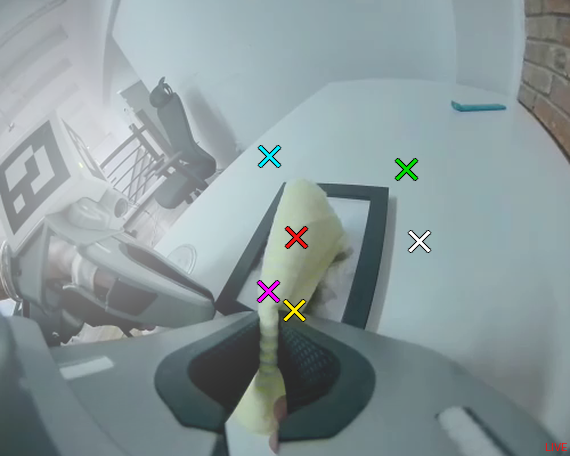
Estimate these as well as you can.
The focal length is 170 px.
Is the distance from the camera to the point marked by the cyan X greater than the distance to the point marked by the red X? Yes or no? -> yes
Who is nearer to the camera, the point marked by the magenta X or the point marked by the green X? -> the point marked by the magenta X
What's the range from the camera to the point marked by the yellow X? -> 10.8 cm
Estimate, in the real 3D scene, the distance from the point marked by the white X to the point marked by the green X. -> 9.4 cm
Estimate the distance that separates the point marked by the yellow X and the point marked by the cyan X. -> 24.5 cm
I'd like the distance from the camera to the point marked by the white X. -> 12.1 cm
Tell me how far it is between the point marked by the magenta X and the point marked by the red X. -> 3.8 cm
